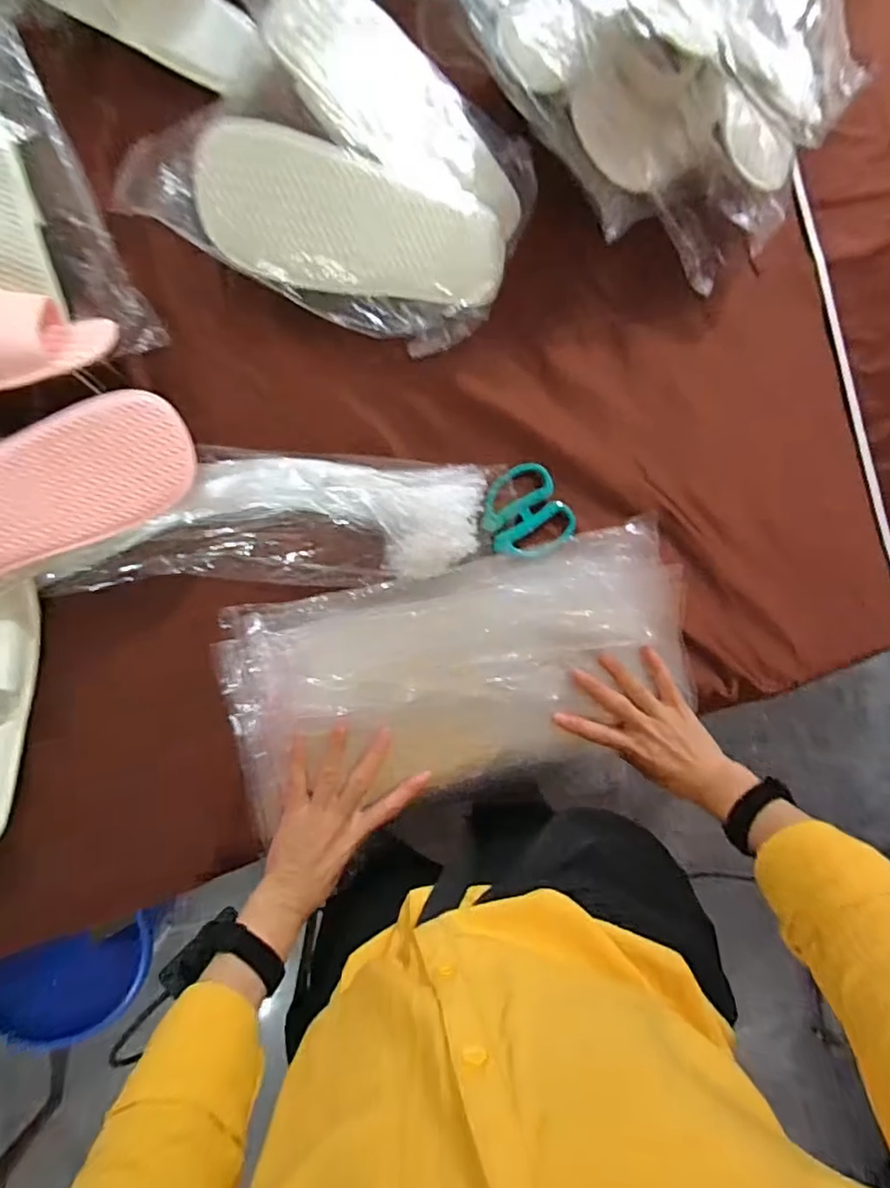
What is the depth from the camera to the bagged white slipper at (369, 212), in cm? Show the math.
Opposite edges: (193, 170), (501, 282)
Real size across the line of sight ≈ 29.6 cm
Apparent size = √((501 − 193)² + (282 − 170)²) = 328 px
Focal length ≈ 590 px
Depth = focal length × real size ÷ apparent size = 590 × 29.6 ÷ 328 = 53.2 cm
